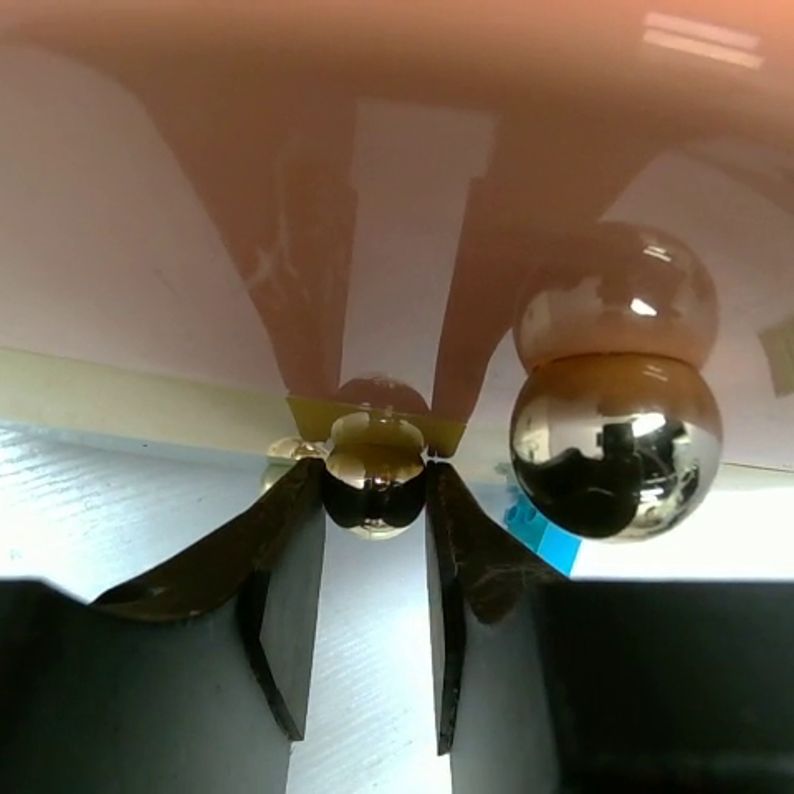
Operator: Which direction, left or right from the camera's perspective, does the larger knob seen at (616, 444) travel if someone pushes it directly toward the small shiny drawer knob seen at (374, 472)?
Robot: left
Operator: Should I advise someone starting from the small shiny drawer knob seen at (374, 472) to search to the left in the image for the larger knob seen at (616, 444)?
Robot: no
